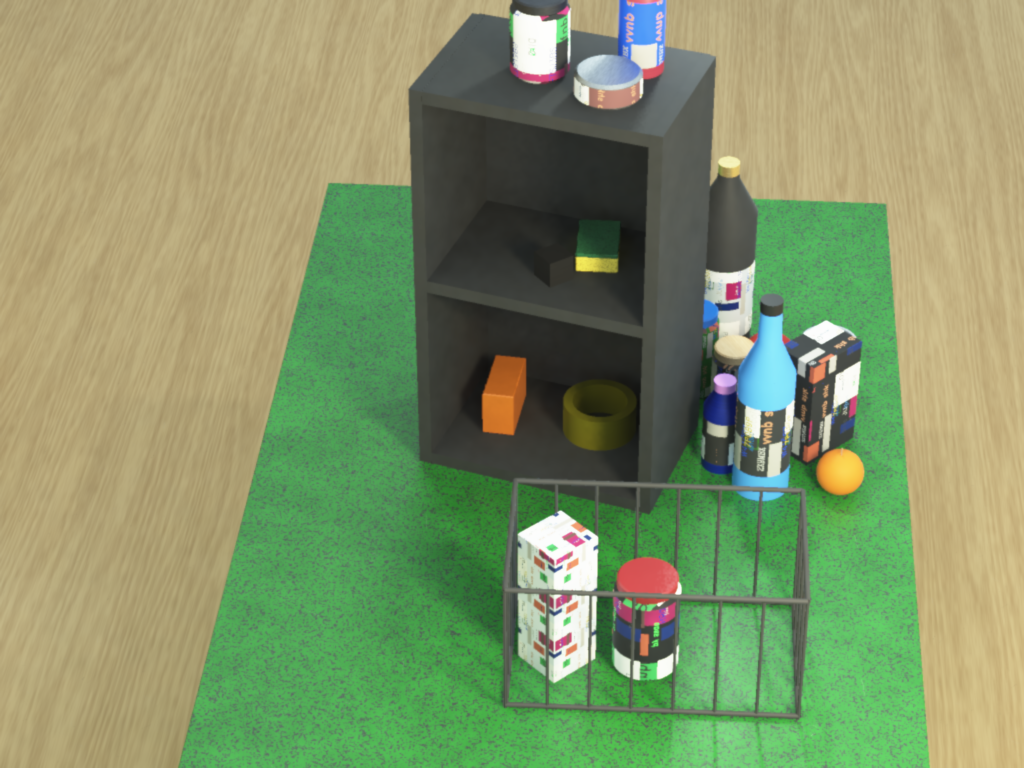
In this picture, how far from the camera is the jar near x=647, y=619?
3.12 m
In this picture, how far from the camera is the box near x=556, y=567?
3.07 m
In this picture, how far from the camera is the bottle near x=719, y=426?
3.47 m
